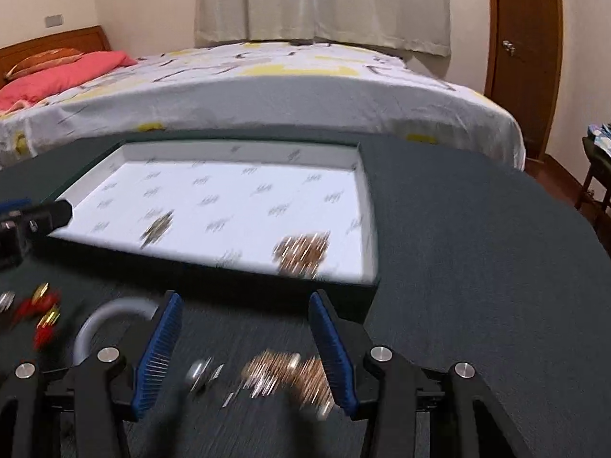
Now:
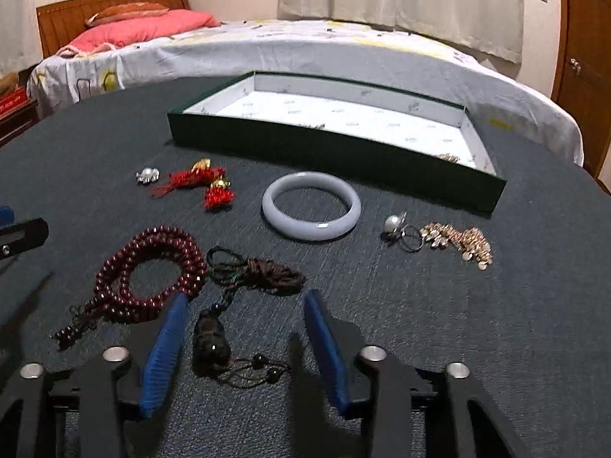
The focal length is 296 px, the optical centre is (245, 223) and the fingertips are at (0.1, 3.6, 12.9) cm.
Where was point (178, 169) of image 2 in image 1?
[26, 294]
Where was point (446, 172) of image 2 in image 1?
[291, 288]
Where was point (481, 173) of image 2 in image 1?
[338, 283]
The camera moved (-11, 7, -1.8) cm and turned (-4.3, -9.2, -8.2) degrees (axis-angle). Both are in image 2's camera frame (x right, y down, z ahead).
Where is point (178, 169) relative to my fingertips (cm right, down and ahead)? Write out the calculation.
Same point in image 1: (26, 294)
Lens distortion: too large to triangulate
Depth by eye ~ 26.4 cm
Right of the camera ~ -6.2 cm
Down from the camera ~ -5.0 cm
From the fingertips = (right, down, depth) - fingertips = (-6.2, -5.0, 26.4) - (0.1, 3.6, 12.9) = (-6.3, -8.6, 13.5) cm
If I closed now, would that point be between the fingertips? no
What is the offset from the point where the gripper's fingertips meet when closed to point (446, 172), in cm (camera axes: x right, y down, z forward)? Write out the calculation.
Same point in image 1: (291, 288)
Lens distortion: too large to triangulate
Depth by eye ~ 19.0 cm
Right of the camera ~ 15.7 cm
Down from the camera ~ -4.0 cm
From the fingertips = (right, down, depth) - fingertips = (15.7, -4.0, 19.0) - (0.1, 3.6, 12.9) = (15.6, -7.6, 6.1) cm
If I closed now, would that point be between the fingertips? no
